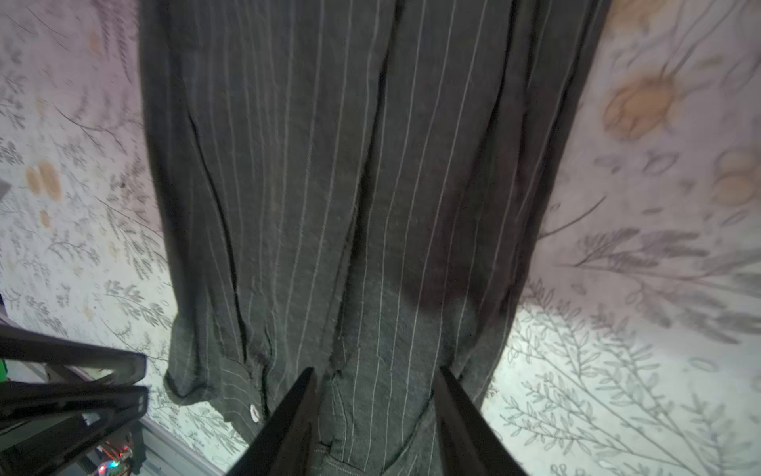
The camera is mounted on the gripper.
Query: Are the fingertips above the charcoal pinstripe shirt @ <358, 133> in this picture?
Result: No.
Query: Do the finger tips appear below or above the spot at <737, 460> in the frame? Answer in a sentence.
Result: In the frame, the finger tips are above the spot at <737, 460>.
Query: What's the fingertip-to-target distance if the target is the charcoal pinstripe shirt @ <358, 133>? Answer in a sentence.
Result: The distance separating the charcoal pinstripe shirt @ <358, 133> from the fingertips is 9.2cm.
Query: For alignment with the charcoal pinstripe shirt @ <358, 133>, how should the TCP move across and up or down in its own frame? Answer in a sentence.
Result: The alignment correction needed for the charcoal pinstripe shirt @ <358, 133> in the end effector's frame is 0.6cm to the left and 7.1cm up.
